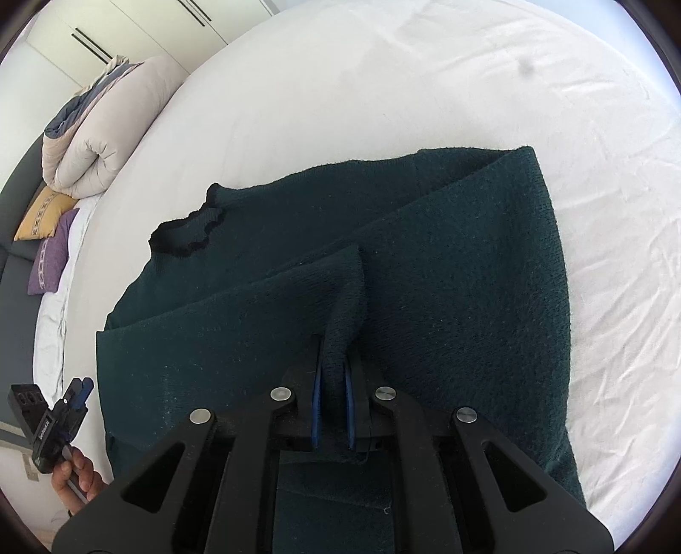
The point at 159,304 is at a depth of 21 cm.
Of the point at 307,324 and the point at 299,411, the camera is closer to the point at 299,411.
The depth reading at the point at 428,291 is 11 cm.
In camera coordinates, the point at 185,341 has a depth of 17 cm.
